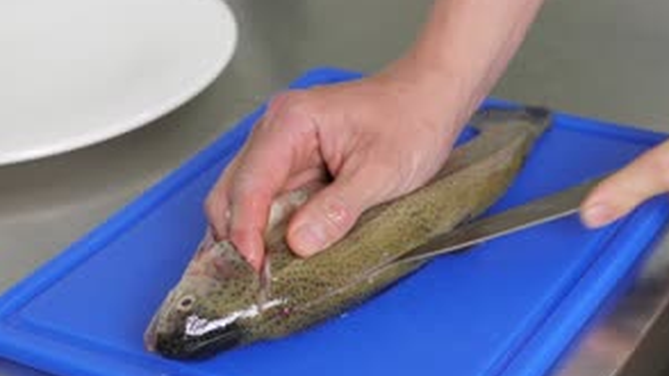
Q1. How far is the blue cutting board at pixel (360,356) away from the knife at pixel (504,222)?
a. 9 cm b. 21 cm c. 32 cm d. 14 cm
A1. d. 14 cm

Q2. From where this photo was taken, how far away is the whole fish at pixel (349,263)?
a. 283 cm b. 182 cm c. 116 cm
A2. c. 116 cm

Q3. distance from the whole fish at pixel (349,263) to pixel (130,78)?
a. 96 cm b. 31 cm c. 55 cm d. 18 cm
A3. b. 31 cm

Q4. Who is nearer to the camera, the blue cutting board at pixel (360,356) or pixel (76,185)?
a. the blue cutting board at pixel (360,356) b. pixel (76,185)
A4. a. the blue cutting board at pixel (360,356)

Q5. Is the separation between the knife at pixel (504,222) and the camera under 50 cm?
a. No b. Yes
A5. a. No

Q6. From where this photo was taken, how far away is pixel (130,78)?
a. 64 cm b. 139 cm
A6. b. 139 cm

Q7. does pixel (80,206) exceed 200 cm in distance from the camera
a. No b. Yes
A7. a. No

